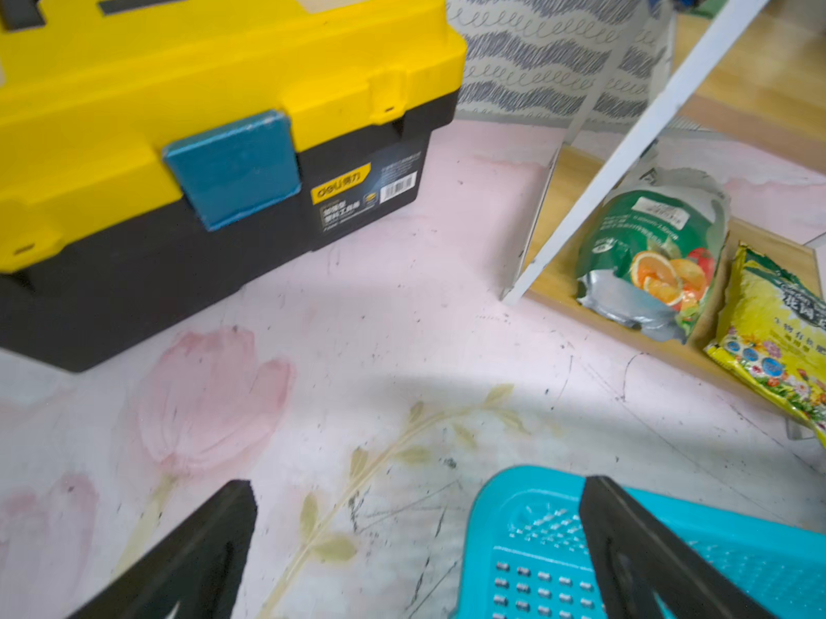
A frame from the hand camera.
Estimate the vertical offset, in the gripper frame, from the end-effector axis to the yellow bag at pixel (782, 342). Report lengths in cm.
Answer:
down 7.1
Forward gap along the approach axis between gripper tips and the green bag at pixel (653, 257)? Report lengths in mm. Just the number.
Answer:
190
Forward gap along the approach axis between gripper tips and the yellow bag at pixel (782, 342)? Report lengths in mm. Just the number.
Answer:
180
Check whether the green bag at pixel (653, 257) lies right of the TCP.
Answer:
yes
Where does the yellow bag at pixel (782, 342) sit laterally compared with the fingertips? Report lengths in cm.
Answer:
right 30.3
